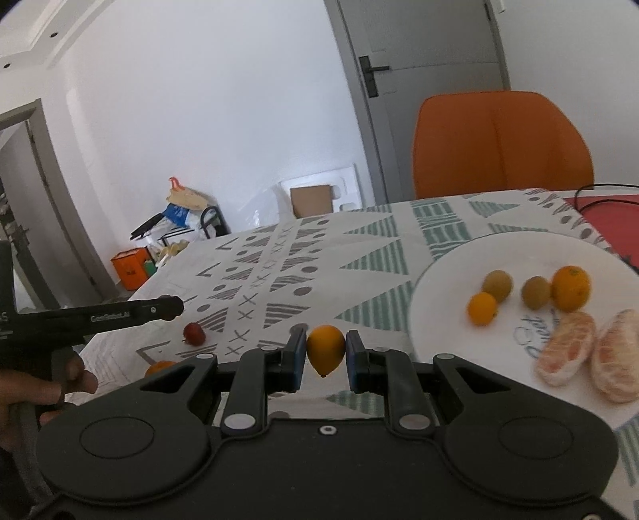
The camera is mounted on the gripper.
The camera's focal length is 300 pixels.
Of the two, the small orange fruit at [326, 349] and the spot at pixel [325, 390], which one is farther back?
the spot at pixel [325, 390]
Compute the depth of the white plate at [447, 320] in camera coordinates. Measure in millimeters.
202 mm
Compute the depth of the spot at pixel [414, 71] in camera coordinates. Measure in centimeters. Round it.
126 cm
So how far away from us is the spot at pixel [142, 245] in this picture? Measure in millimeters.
1936 mm
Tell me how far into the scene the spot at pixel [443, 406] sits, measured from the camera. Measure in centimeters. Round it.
7 cm
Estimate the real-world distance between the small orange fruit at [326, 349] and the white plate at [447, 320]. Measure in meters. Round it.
0.12 m
